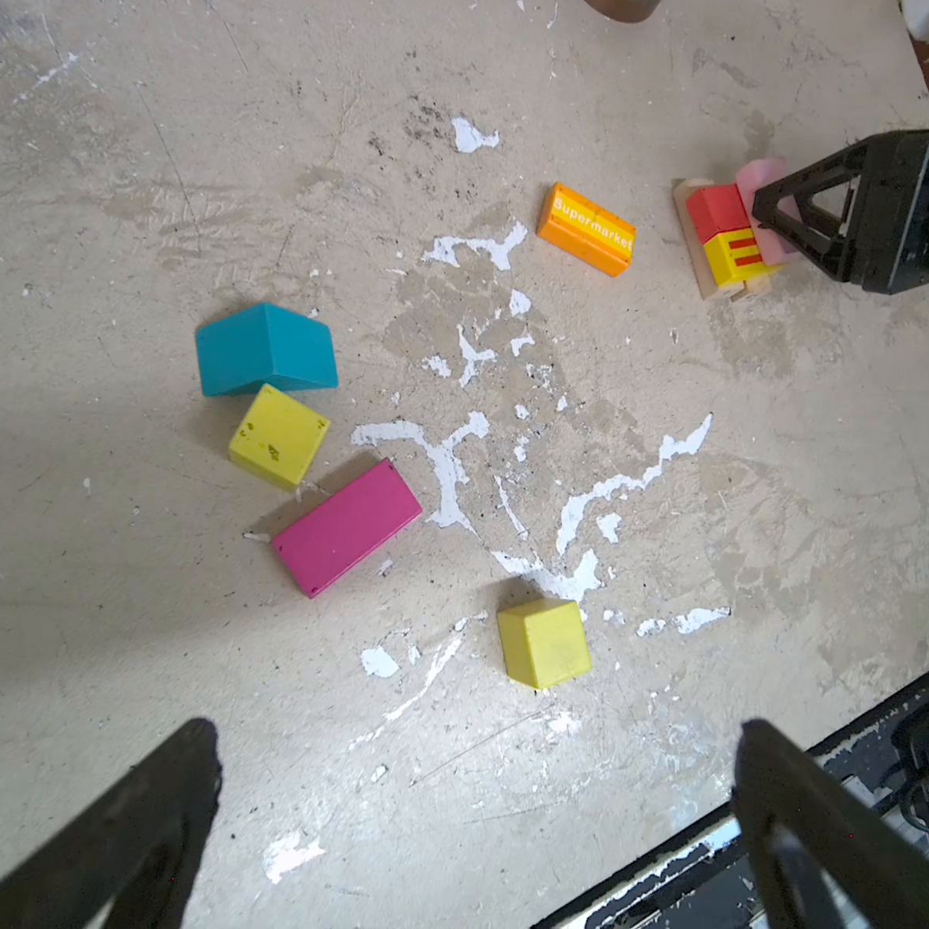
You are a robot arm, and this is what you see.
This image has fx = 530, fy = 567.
Question: Which one, the teal roof block at <265, 350> or the magenta block at <347, 528>, is farther from the gripper's fingertips?
Answer: teal roof block

Question: Answer right or left: which side of the gripper is the yellow-green cube at <277, 434> on in the image?
Answer: left

Question: So if the arm pushes the gripper 200 mm forward, do the fingertips end up past the yellow-green cube at <277, 434> or not?
Answer: Yes

